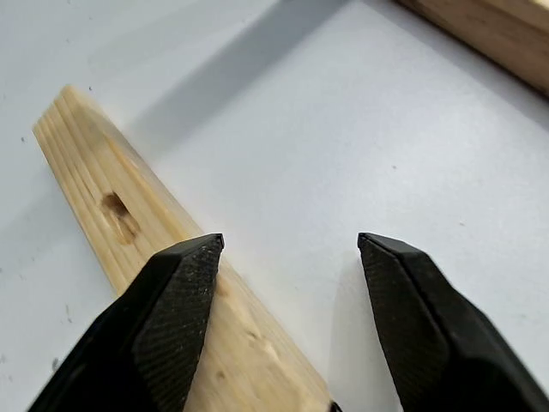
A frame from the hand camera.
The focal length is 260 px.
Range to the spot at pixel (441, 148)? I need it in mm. 113
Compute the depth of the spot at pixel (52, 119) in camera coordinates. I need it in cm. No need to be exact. 16
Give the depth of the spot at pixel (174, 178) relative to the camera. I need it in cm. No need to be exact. 14
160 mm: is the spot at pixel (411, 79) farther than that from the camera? no
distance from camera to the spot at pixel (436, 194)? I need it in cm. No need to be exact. 11
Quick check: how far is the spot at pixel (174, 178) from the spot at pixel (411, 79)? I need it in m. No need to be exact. 0.13
